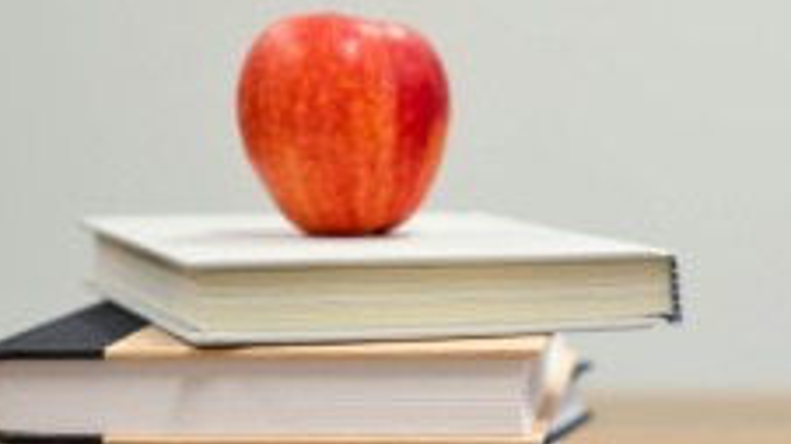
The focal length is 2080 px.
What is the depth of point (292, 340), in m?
0.660
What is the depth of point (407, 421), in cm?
65.3
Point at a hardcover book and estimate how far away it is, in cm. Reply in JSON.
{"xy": [260, 389], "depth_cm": 65.3}
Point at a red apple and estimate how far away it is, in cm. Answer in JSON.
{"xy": [344, 120], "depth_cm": 76.6}
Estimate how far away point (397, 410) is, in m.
0.654
